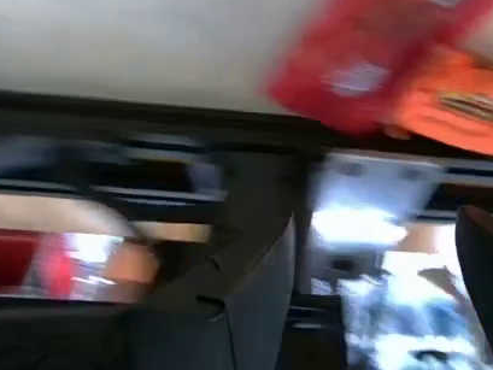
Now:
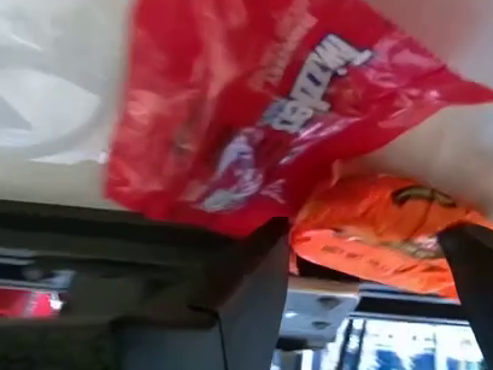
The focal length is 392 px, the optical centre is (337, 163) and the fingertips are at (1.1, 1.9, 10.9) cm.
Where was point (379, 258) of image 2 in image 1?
[461, 124]
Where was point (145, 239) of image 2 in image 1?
[275, 131]
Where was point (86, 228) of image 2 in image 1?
[235, 125]
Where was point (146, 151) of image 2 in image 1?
[327, 38]
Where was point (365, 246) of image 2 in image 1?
[452, 115]
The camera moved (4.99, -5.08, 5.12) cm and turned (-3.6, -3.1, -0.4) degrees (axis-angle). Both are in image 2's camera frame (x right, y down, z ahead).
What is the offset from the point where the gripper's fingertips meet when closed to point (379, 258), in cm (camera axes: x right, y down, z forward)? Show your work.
In image 1: (461, 124)
Lens distortion: small
Without the rotation = (461, 124) rotated by (3.6, 3.1, 0.4) degrees = (486, 99)
Disparity in y = 99 - 258 = -159 px
Pixels from centre = 99 - 163 = -64 px
Depth = (focal length · move down - pixels from centre · move ahead) / disparity = (392 · (-5.08) - (-64) · 5.12) / (-159) = (-1991.36 - (-327.68)) / (-159) = -1663.68 / (-159) = 10.5 cm
Right of the camera = (x - centre x) · depth / focal length = (379 - 337) · 10.5 / 392 = 1.1 cm
Down from the camera = (y - centre y) · depth / focal length = (258 - 163) · 10.5 / 392 = 2.5 cm
From the fingertips = (right, down, depth) - fingertips = (1.1, 2.5, 10.5) - (1.1, 1.9, 10.9) = (0.0, 0.6, -0.4) cm
Between the fingers? yes
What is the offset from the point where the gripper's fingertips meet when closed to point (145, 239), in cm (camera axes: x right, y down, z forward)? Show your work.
In image 1: (275, 131)
Lens distortion: small
Without the rotation = (275, 131) rotated by (3.6, 3.1, 0.4) degrees = (297, 106)
Disparity in x = 297 - 145 = 152 px
Pixels from centre = 297 - 337 = -40 px
Depth = (focal length · move right - pixels from centre · move ahead) / disparity = (392 · 4.99 - (-40) · 5.12) / 152 = (1956.08 - (-204.8)) / 152 = 2160.88 / 152 = 14.2 cm
Right of the camera = (x - centre x) · depth / focal length = (145 - 337) · 14.2 / 392 = -7.0 cm
Down from the camera = (y - centre y) · depth / focal length = (239 - 163) · 14.2 / 392 = 2.8 cm
From the fingertips = (right, down, depth) - fingertips = (-7.0, 2.8, 14.2) - (1.1, 1.9, 10.9) = (-8.1, 0.9, 3.3) cm
Between the fingers? no
